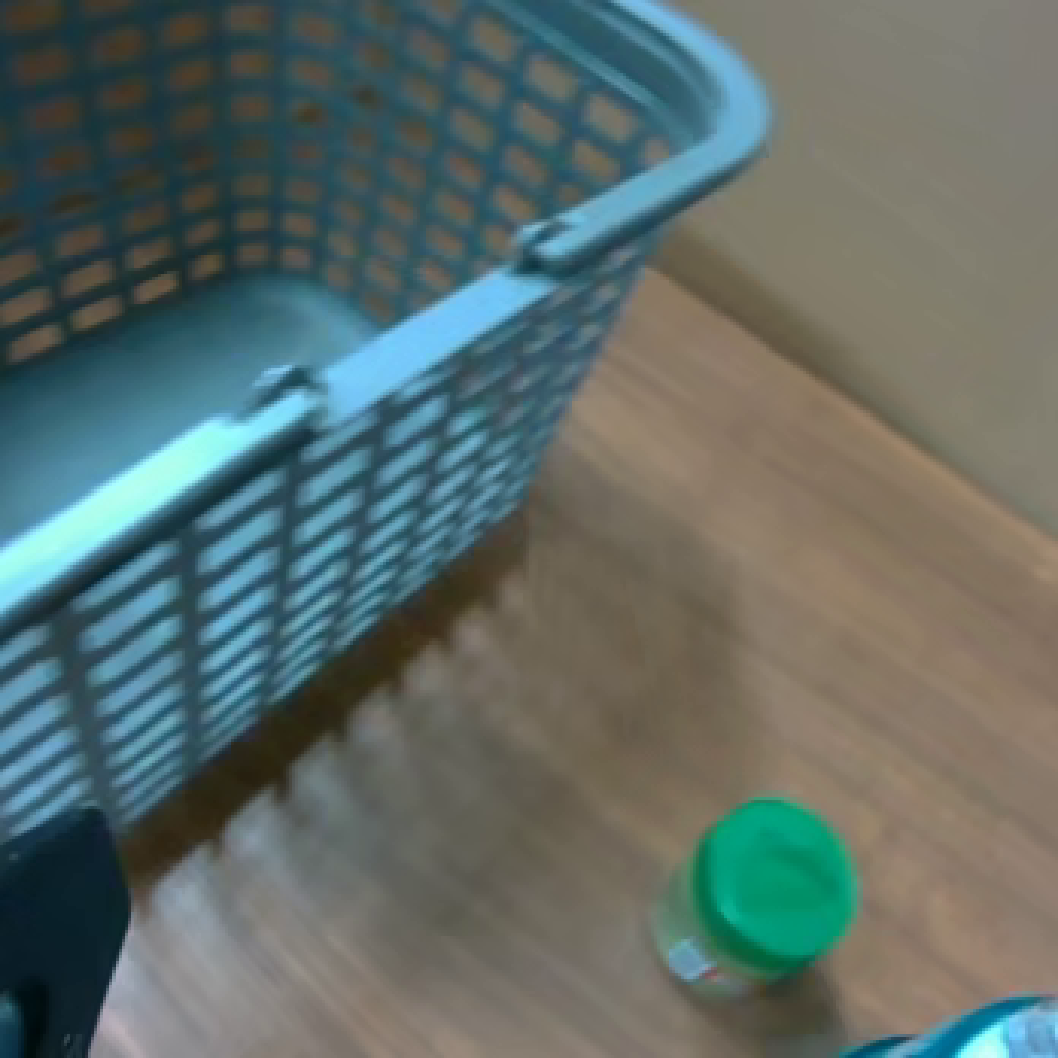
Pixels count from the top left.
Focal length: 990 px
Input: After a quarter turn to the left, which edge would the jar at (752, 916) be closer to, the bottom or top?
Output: top
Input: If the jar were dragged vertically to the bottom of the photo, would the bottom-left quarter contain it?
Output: no
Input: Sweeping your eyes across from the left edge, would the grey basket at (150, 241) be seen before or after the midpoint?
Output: before
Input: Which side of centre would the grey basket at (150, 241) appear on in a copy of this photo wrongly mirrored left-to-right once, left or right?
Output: right
